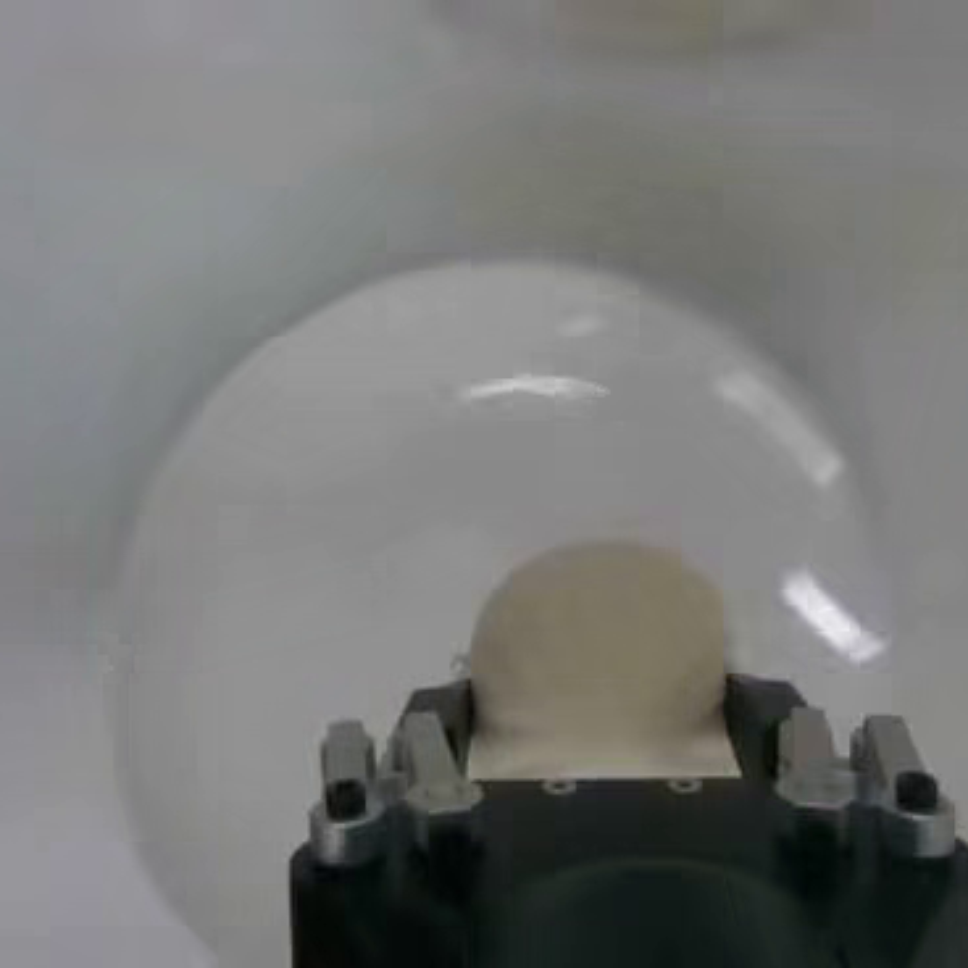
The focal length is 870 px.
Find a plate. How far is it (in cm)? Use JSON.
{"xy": [293, 556], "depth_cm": 33.4}
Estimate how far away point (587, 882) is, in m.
0.14
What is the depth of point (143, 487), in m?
0.33
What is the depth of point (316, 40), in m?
0.34
